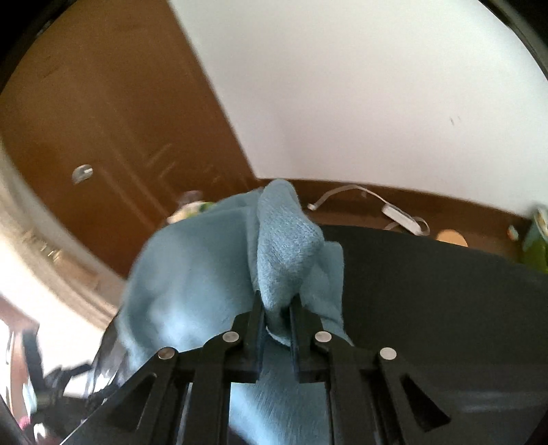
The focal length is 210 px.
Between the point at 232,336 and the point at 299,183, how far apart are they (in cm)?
122.1

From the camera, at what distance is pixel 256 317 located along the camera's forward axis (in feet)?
0.289

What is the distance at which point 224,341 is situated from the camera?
0.070 metres

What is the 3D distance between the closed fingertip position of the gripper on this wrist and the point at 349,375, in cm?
8.1

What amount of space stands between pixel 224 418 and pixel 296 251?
0.076 m

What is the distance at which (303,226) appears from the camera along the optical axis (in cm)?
10.1

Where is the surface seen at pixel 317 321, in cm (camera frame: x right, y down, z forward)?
(1.8, 3.5, 8.4)

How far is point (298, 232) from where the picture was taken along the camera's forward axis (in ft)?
0.329

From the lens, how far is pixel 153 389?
4.4cm

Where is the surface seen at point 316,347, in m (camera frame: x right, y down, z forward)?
(0.015, 0.038, 0.067)

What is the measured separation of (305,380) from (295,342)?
0.051 feet

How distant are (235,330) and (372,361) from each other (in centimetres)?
5.4

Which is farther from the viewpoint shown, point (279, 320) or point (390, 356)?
point (279, 320)

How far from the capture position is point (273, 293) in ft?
0.316

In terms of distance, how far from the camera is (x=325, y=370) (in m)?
0.059

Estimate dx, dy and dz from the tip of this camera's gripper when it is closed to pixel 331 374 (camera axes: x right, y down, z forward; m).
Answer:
(0.016, 0.005, -0.076)

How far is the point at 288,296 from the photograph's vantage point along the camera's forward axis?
0.098m

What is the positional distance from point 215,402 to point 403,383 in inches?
2.29

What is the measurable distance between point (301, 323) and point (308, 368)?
0.024 m

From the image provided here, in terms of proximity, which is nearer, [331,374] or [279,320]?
[331,374]

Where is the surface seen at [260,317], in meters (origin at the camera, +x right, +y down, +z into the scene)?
(-0.006, 0.035, 0.090)

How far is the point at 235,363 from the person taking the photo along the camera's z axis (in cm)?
6.3
